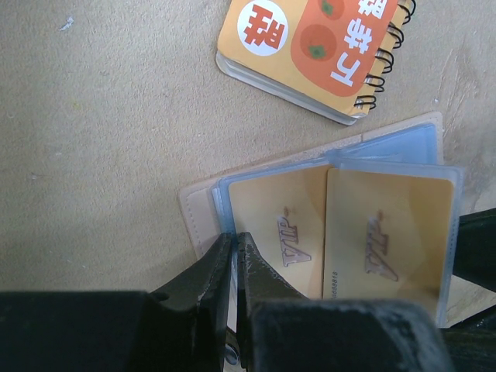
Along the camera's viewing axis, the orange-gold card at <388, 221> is 13.4 cm out.
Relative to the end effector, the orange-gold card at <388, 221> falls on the right.
